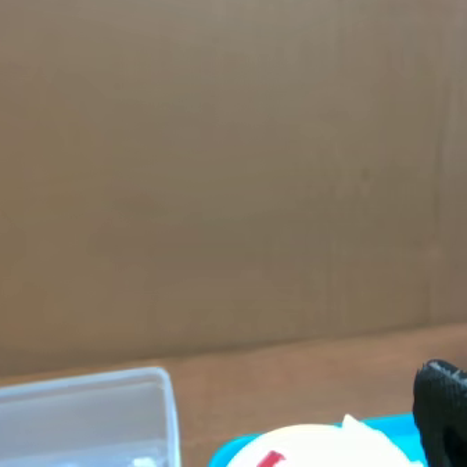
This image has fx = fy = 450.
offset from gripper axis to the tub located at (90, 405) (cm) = left by 11.3, then down by 29.8
